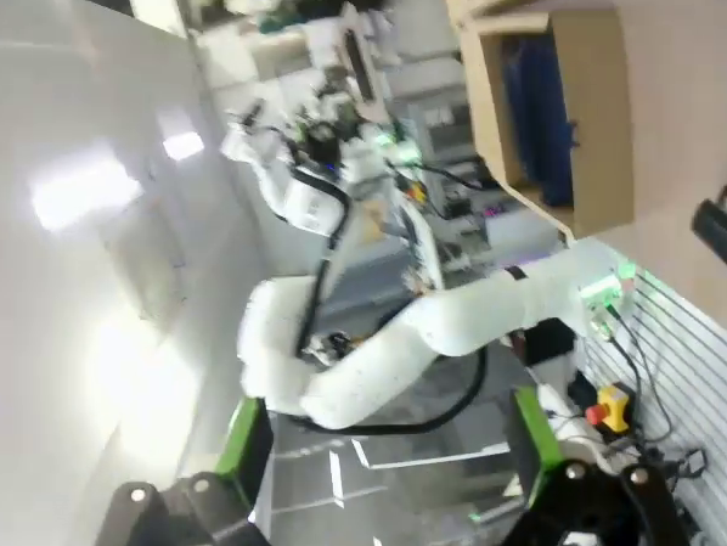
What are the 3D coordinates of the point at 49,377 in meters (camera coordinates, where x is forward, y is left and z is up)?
(1.588, 1.432, -0.464)

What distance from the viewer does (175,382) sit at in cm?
270.3

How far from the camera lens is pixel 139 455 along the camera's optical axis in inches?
80.35

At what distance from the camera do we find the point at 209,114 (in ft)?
16.41

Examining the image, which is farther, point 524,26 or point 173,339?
point 173,339

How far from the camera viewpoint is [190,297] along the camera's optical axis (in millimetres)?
3322

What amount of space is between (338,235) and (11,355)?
157.8cm

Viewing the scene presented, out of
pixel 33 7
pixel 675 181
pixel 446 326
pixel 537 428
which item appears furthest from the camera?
pixel 33 7

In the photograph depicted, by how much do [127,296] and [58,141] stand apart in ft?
3.45

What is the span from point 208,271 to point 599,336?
358.1cm

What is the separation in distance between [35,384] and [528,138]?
202.6cm

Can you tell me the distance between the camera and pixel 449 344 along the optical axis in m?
0.71

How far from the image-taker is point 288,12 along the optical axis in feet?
13.29

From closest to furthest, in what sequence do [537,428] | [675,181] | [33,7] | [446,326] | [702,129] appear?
[537,428]
[702,129]
[675,181]
[446,326]
[33,7]

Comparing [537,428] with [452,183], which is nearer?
[537,428]

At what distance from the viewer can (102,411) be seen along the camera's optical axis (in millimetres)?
1882

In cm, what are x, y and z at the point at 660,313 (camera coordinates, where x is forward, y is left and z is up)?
(60.8, -49.5, -6.3)

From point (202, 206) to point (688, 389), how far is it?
4208 mm

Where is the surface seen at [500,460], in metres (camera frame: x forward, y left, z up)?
(0.837, -0.291, -0.396)

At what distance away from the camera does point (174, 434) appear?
8.059 feet

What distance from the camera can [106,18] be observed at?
2796 mm

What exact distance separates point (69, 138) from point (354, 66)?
5.793 ft
